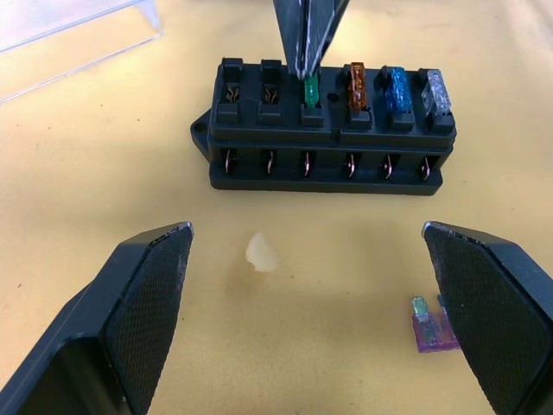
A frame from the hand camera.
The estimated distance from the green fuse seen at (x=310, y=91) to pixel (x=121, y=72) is 4.1 inches.
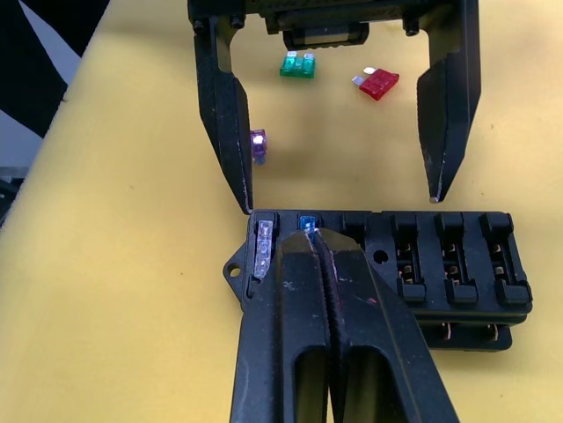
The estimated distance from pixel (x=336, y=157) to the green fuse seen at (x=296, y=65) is 2.4 inches.
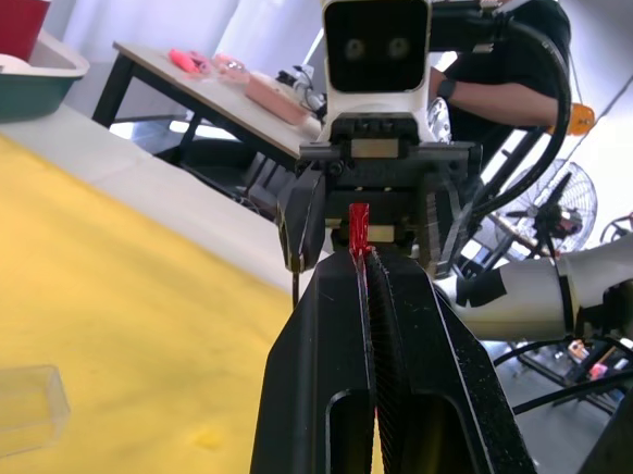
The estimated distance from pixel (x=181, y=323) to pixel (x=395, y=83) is 10.8 inches.
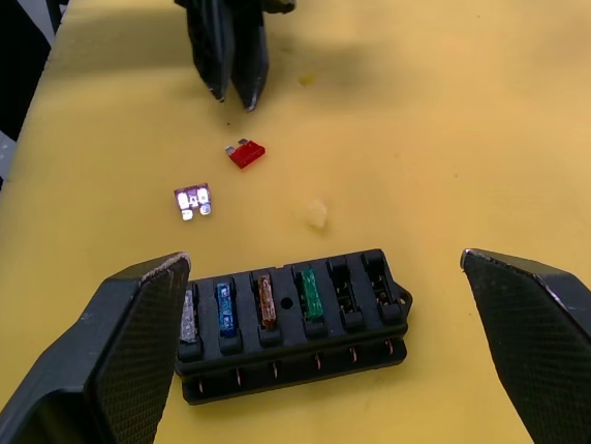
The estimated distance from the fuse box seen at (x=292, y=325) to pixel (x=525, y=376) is 3.5 inches.
